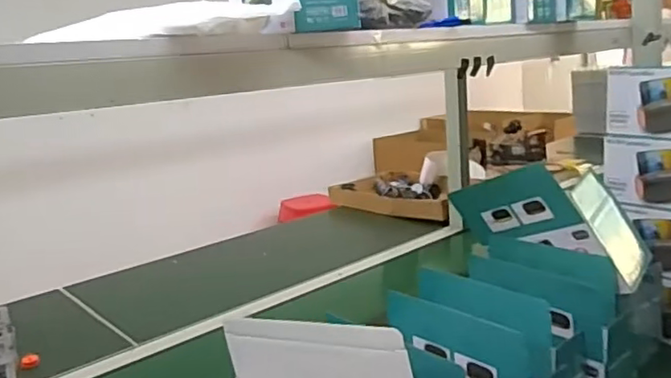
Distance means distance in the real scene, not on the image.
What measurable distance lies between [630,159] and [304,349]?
731 millimetres

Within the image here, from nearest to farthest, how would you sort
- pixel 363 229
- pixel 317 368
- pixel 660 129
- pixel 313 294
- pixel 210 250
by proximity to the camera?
1. pixel 317 368
2. pixel 660 129
3. pixel 313 294
4. pixel 210 250
5. pixel 363 229

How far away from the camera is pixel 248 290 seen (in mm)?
1743

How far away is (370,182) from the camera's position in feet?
6.866

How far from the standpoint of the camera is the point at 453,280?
766 mm

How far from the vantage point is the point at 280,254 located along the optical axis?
1812 mm

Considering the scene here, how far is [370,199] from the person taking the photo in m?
1.934

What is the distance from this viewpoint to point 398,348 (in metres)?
0.419

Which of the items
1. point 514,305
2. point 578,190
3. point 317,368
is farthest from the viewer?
point 578,190

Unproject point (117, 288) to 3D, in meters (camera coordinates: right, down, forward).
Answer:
(-0.535, 0.240, 1.442)

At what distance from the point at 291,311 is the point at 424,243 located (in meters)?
0.403

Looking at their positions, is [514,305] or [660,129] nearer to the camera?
[514,305]

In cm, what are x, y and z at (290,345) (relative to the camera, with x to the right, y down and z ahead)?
(-3.7, 11.9, 47.4)

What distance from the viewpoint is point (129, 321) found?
147.8cm

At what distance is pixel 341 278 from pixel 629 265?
0.631 m

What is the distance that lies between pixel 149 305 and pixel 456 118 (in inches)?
36.68

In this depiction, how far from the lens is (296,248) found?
1.847 meters

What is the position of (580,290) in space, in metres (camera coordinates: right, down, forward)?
(0.284, 0.115, 0.746)

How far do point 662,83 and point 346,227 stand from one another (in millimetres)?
1140

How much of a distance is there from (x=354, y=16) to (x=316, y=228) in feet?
4.226

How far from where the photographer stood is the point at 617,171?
100.5cm

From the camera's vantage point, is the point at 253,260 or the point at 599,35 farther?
the point at 253,260
